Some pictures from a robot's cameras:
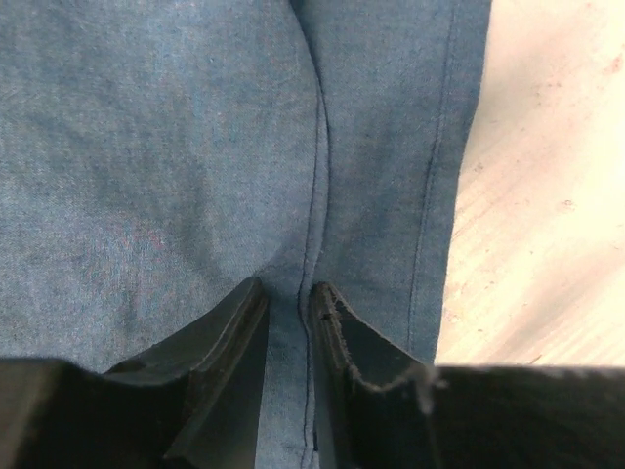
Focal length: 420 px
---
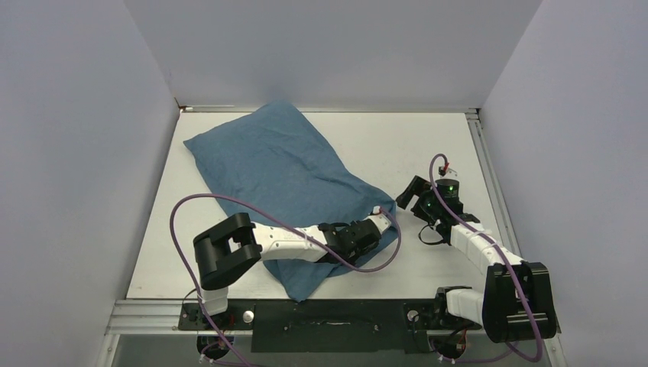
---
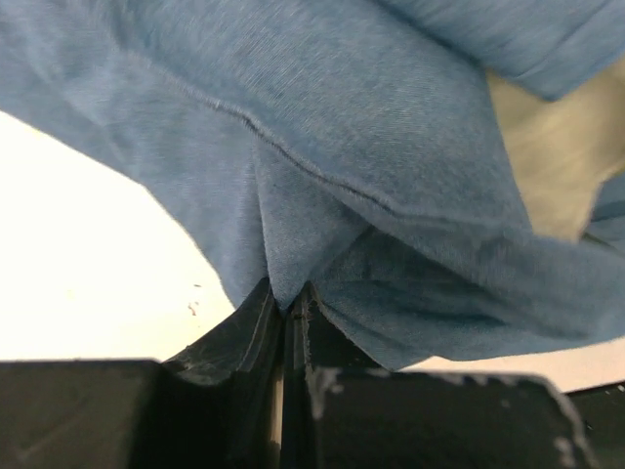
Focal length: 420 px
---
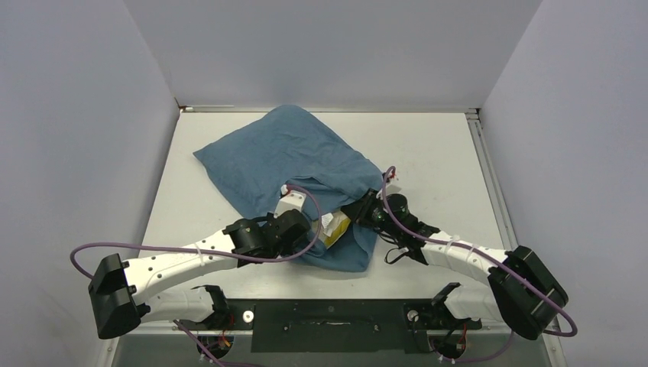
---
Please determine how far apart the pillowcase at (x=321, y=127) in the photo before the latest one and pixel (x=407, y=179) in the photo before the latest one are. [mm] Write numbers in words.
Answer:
thirty-four millimetres
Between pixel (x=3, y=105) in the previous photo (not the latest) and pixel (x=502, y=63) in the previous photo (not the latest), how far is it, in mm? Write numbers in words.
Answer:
two hundred fifty-two millimetres
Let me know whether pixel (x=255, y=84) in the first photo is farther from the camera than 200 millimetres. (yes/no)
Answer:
no
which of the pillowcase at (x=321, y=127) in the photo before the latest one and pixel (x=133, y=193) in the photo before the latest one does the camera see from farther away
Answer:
pixel (x=133, y=193) in the photo before the latest one
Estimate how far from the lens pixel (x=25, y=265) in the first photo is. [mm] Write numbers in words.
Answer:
one hundred forty-four millimetres
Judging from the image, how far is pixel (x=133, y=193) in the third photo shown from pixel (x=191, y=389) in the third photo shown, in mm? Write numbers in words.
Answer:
two hundred thirty-five millimetres
